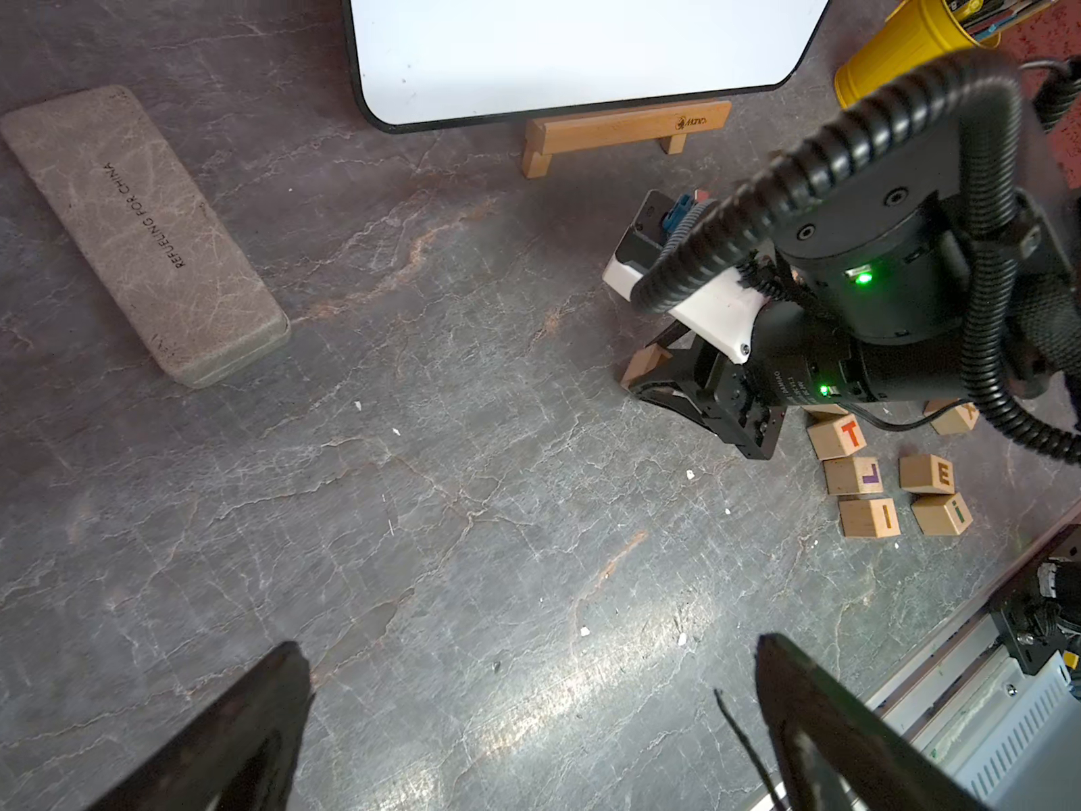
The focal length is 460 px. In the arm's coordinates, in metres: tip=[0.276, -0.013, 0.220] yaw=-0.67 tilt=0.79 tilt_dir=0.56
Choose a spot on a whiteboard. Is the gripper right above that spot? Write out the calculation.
Whiteboard: pixel (449, 60)
Spot straight below the gripper: (429, 575)
Gap right in the picture ≈ -0.012 m, ignoring height (the point only appears right of the landing spot because of the viewpoint)
Gap up in the picture ≈ 0.287 m
Picture right, in the arm's axes = (cos(yaw), sin(yaw)) = (cos(-0.67), sin(-0.67)) = (0.784, -0.621)
Picture up, in the arm's axes = (-sin(yaw), cos(yaw)) = (0.621, 0.784)
Move = gap right × picture right + gap up × picture up = -0.012 × (0.784, -0.621) + 0.287 × (0.621, 0.784) = (0.169, 0.232) m
Goal = tip + move = (0.276, -0.013) + (0.169, 0.232) = (0.445, 0.219) m
Distance to move = √(0.169² + 0.232²) = 0.287 m
Lined up (within 0.02 m)? 0.287 ≥ 0.02, so no
